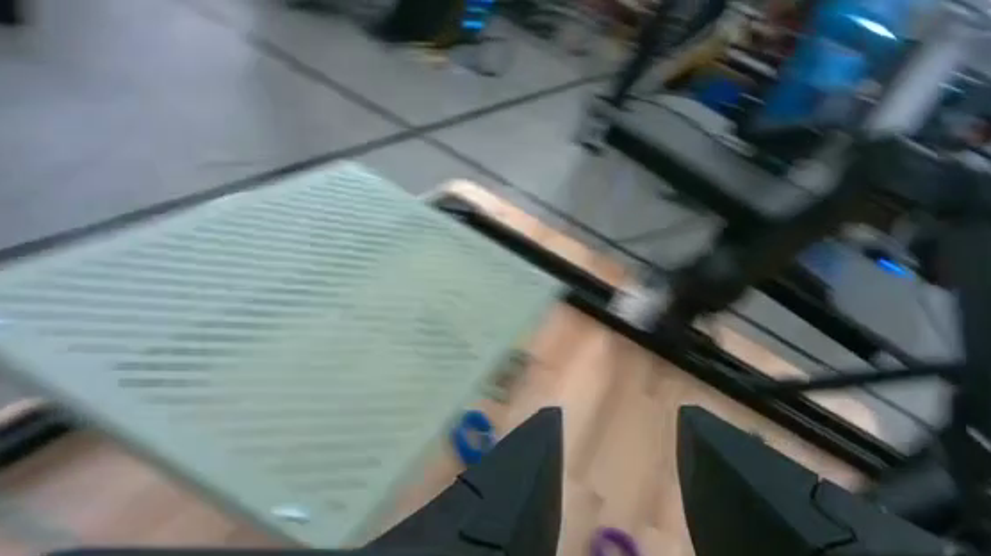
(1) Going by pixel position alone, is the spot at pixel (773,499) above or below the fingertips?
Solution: In the picture, the spot at pixel (773,499) is below the fingertips.
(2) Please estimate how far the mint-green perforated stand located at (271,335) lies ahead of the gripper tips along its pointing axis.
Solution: It's 0.211 meters.
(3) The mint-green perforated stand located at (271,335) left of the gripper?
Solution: Yes.
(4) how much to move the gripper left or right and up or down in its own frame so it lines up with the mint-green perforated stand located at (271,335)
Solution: Move the gripper 0.183 meters left and 0.062 meters down.
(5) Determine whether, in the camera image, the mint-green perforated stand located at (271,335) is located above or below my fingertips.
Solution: The mint-green perforated stand located at (271,335) appears above the fingertips in the camera image.
